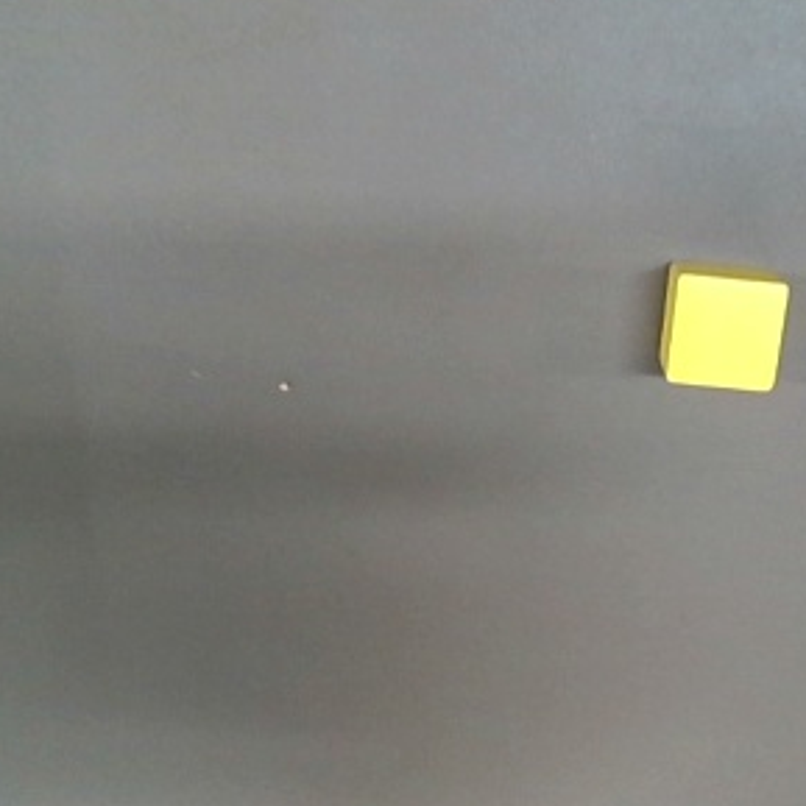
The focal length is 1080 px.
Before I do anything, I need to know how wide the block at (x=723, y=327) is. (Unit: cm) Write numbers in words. Five centimetres
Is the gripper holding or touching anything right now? No gripper fingers are visible in the photo, and nothing is seen being held or touched.
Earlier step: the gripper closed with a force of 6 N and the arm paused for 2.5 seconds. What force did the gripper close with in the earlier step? The gripper closed with a force of 6 N.
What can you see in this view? There is a yellow block on a grey surface, along with a couple of tiny pale specks.
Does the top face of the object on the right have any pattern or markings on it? No, its top face looks plain and smooth with no visible markings.
